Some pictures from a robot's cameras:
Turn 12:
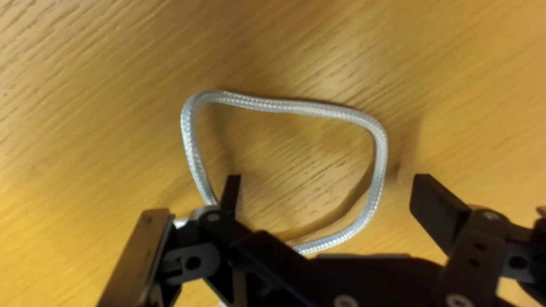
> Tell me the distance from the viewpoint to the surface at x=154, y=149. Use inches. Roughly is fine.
Approx. 6 inches.
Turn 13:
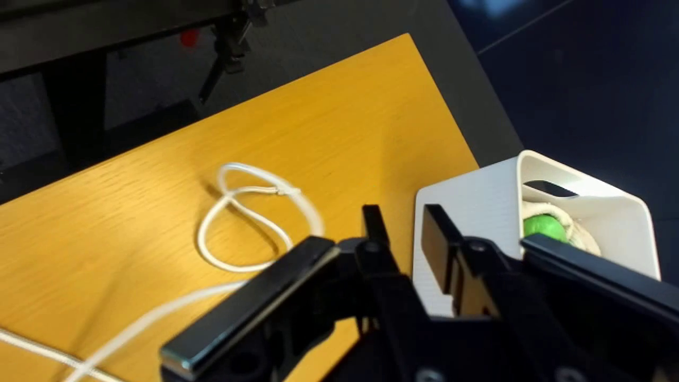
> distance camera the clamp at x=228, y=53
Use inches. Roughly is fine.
Approx. 17 inches.
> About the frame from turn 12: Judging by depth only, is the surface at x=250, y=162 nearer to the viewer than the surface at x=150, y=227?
No.
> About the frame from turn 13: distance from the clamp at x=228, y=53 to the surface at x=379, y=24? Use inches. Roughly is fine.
Approx. 48 inches.
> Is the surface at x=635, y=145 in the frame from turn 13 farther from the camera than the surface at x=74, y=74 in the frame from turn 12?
Yes.
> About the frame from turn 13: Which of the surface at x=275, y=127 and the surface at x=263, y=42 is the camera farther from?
The surface at x=263, y=42.
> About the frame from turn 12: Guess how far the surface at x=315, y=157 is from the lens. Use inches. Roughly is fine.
Approx. 7 inches.
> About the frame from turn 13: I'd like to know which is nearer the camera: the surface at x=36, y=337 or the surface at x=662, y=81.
The surface at x=36, y=337.
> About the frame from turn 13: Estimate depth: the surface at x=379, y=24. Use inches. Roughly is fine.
Approx. 60 inches.
